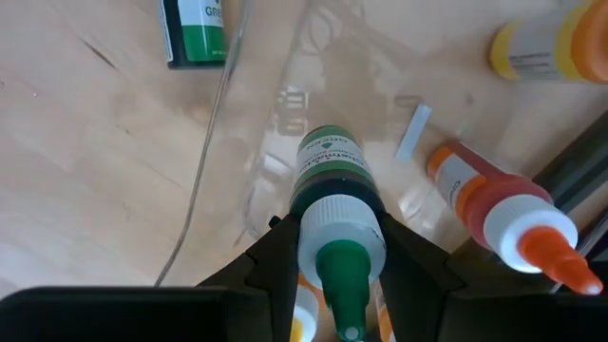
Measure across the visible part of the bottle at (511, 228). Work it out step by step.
Physical span ≈ 3.2 cm
Endpoints: (495, 251), (542, 188)
Span in the image = √((542 − 495)² + (251 − 188)²) = 79 px
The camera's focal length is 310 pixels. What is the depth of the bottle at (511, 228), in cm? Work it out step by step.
Distance from the camera = focal length × physical span / span in the image = 310 × 3.2 / 79 = 12.6 cm
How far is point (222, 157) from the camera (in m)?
0.222
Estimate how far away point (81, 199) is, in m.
0.247
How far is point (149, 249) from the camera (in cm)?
25.5
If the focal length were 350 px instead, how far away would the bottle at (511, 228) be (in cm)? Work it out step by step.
Distance from the camera = focal length × physical span / span in the image = 350 × 3.2 / 79 = 14.2 cm
